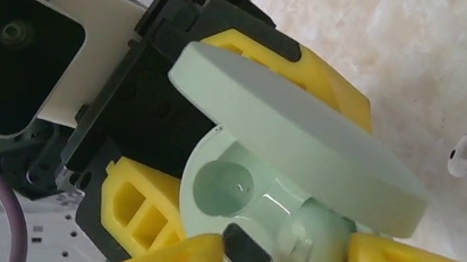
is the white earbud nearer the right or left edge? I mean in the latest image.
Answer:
right
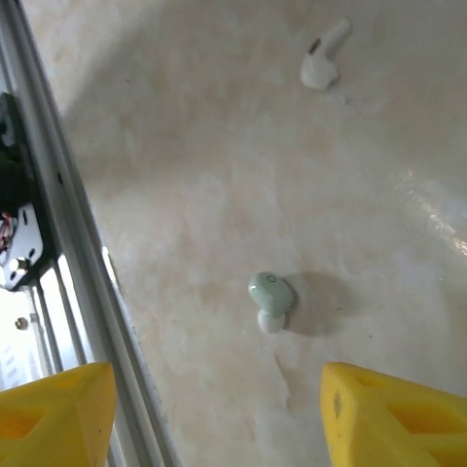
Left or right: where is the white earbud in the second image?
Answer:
right
